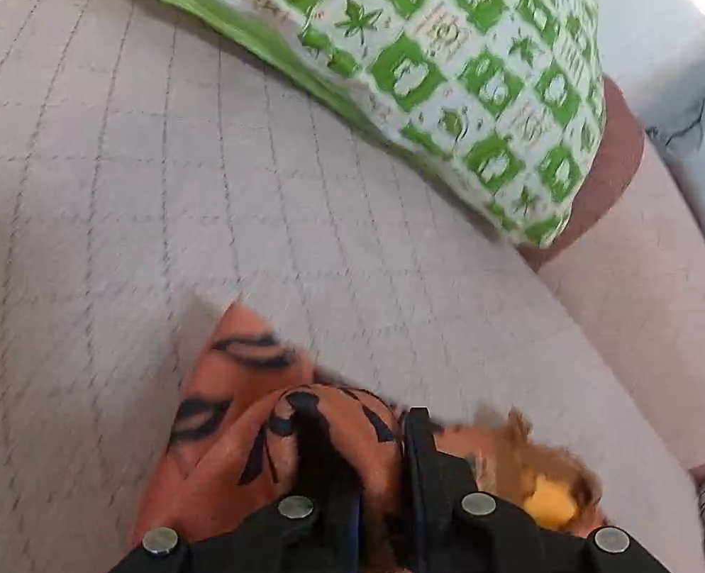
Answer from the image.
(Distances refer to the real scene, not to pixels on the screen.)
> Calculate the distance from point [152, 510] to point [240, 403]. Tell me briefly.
Close to 4.5 centimetres.
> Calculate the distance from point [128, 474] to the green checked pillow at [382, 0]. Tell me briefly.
Close to 27.9 centimetres.
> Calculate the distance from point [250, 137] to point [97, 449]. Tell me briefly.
Close to 19.5 centimetres.
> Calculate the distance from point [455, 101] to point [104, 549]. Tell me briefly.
Close to 31.3 centimetres.
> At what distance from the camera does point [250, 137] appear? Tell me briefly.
Depth: 25.2 centimetres.
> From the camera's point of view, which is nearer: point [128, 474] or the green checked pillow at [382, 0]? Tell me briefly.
Point [128, 474] is closest.
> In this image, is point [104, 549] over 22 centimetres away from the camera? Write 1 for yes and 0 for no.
0
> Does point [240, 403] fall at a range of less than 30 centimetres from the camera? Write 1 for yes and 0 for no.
1
